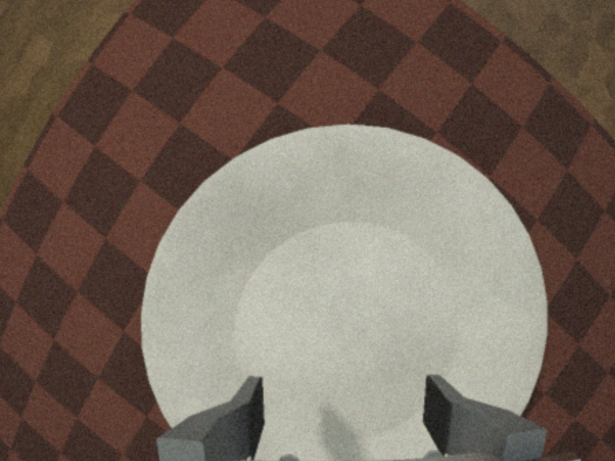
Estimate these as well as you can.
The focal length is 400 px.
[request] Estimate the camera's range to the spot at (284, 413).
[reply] 7.8 inches
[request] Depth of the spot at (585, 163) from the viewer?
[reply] 7.8 inches
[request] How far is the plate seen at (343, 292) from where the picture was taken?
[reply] 7.7 inches
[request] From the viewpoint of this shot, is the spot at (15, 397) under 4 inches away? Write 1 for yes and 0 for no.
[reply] 0
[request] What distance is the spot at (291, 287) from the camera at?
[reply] 7.8 inches
